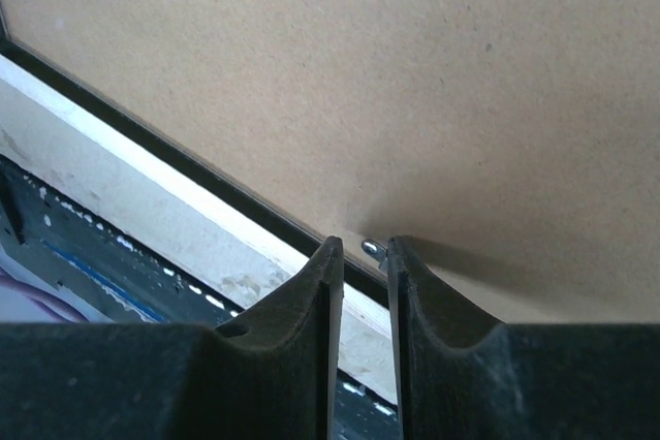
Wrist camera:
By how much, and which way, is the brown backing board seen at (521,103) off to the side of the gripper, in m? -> 0.038 right
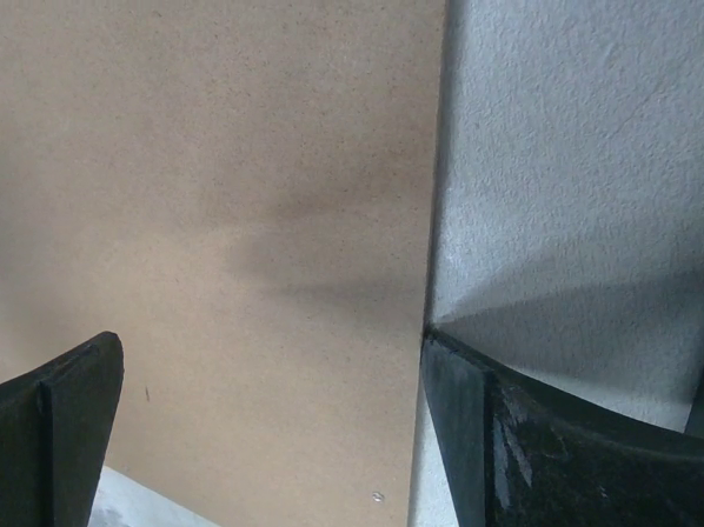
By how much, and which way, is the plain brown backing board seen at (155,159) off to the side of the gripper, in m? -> 0.037 left
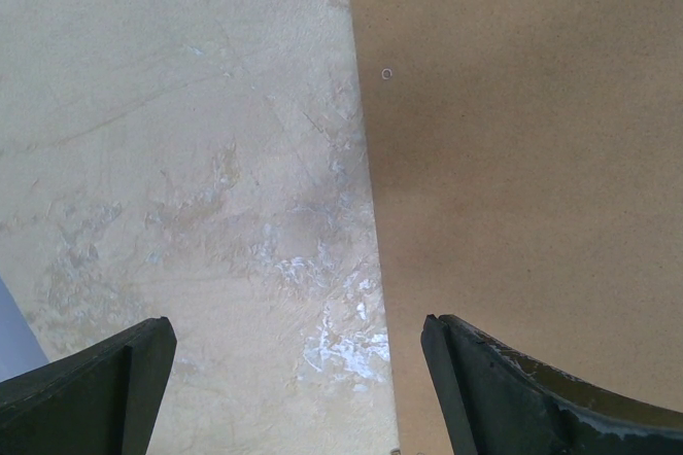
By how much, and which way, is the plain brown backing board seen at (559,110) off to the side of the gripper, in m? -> 0.099 right
